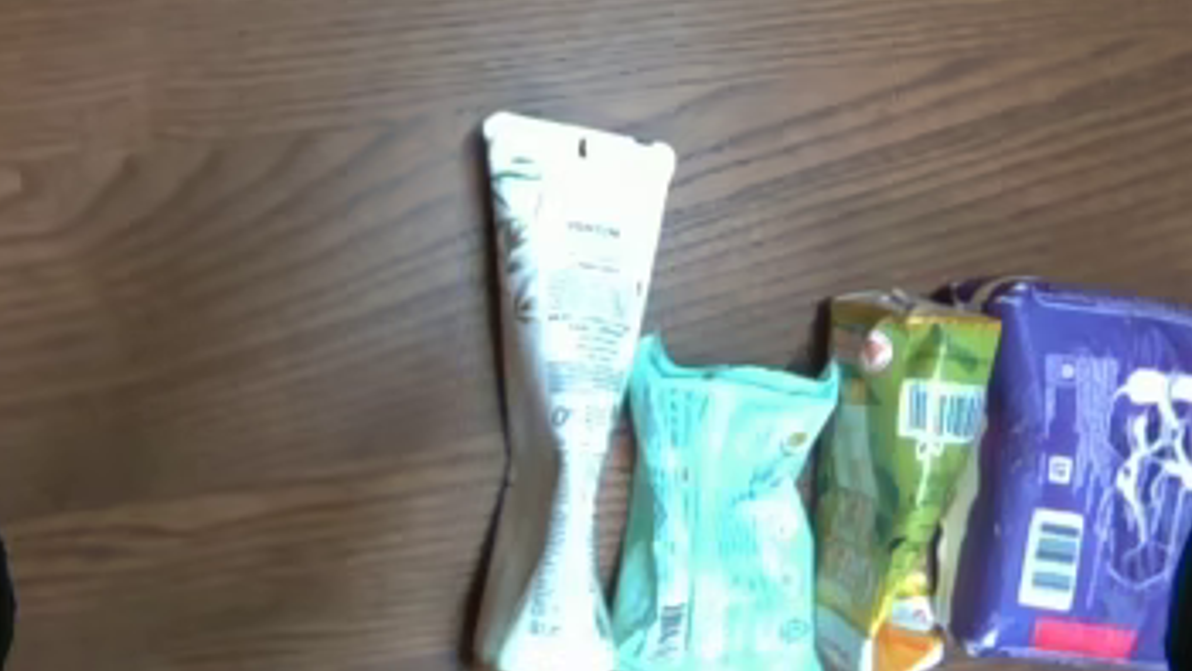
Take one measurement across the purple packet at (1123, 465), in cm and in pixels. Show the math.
Actual size ≈ 12.7 cm
Opposite edges: (1108, 663), (1136, 296)
Size in pixels = √((1136 - 1108)² + (663 - 296)²) = 368 px
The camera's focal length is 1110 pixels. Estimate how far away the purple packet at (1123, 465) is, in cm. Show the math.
Distance from the camera = focal length × actual size / size in pixels = 1110 × 12.7 / 368 = 38.3 cm
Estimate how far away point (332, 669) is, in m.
0.39
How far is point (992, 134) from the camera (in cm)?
45.0
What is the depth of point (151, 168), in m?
0.40
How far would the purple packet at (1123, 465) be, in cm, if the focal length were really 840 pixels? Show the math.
Distance from the camera = focal length × actual size / size in pixels = 840 × 12.7 / 368 = 29.0 cm
